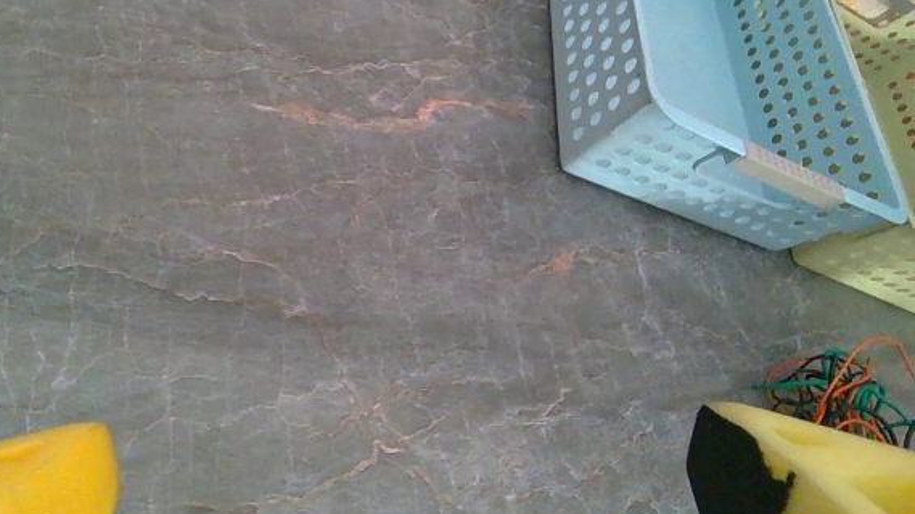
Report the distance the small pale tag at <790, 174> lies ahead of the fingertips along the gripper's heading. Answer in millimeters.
238 millimeters.
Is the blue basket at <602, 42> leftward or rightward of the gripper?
Right.
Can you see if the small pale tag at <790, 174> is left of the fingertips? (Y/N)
N.
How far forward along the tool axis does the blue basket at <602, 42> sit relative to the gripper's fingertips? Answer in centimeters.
28.9 centimeters.
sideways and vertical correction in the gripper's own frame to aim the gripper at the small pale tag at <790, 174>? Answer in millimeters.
205 millimeters to the right, 58 millimeters down.
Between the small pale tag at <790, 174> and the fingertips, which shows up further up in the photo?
The small pale tag at <790, 174>.
